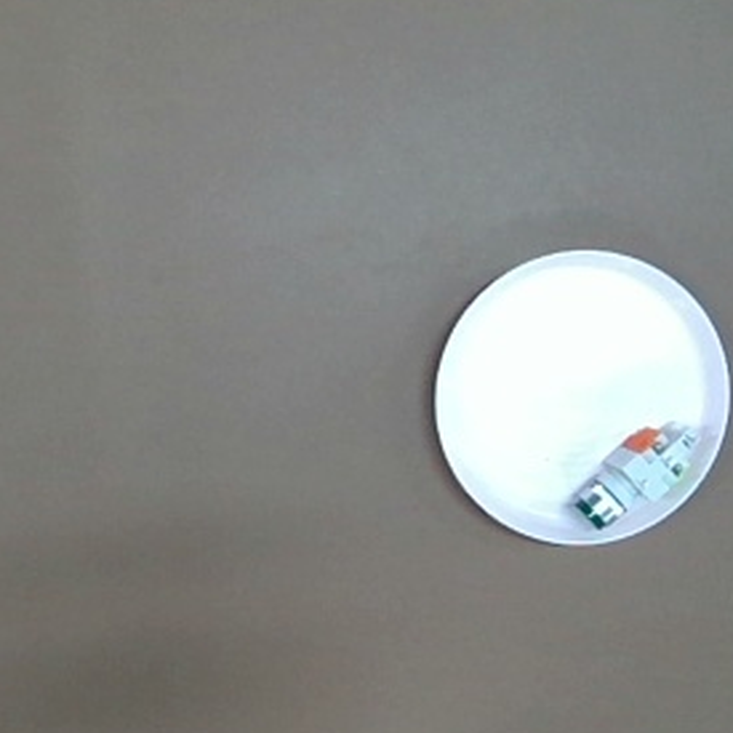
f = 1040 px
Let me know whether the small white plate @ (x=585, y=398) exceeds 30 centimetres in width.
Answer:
no
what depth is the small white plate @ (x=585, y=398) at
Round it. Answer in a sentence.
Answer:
Seen from the camera, the small white plate @ (x=585, y=398) lies at a depth of 26 inches.
